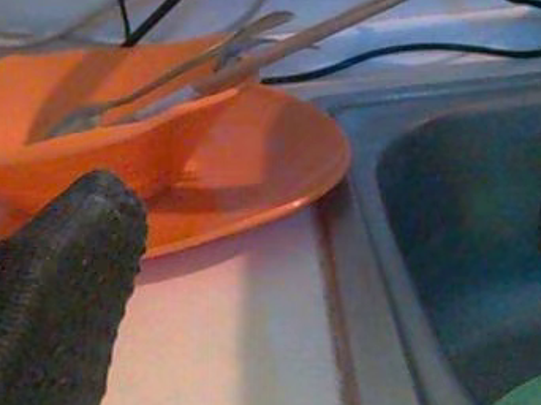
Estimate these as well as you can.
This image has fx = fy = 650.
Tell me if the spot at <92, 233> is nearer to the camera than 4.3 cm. no
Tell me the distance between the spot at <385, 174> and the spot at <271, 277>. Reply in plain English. Straight-line distance, the spot at <385, 174> to the spot at <271, 277>: 132 mm.
